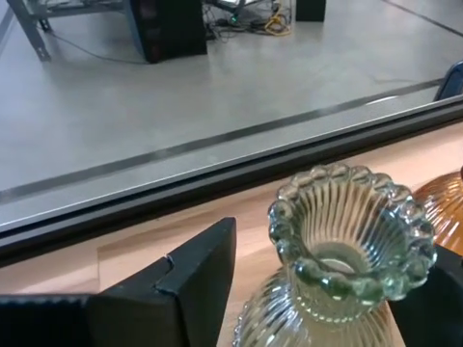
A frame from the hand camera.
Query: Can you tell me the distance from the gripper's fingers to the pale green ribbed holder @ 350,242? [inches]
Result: 1.1
